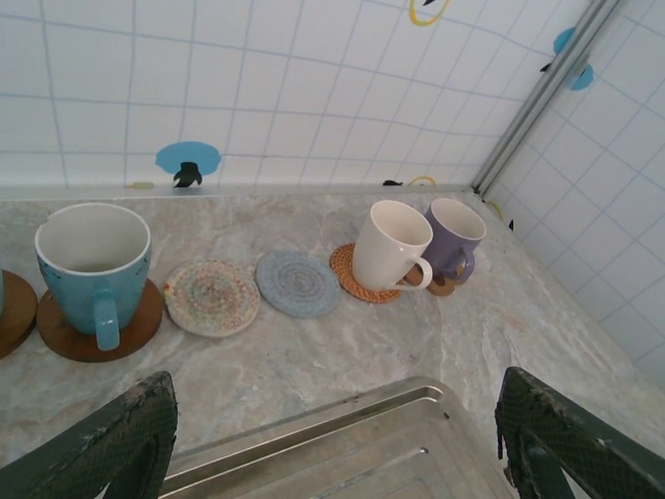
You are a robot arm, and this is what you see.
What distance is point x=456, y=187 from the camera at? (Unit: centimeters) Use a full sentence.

Relative to the camera, point x=456, y=187 sits at a depth of 88.1 cm.

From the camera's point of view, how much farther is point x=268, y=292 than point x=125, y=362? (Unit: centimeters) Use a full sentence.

Subtracting the depth of point x=125, y=362 from that of point x=268, y=292 gives 10.6 cm.

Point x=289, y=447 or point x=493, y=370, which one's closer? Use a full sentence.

In the depth comparison of point x=493, y=370 and point x=289, y=447, the closer one is point x=289, y=447.

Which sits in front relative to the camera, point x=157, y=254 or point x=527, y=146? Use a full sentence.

Of point x=157, y=254 and point x=527, y=146, the shallower in depth is point x=157, y=254.

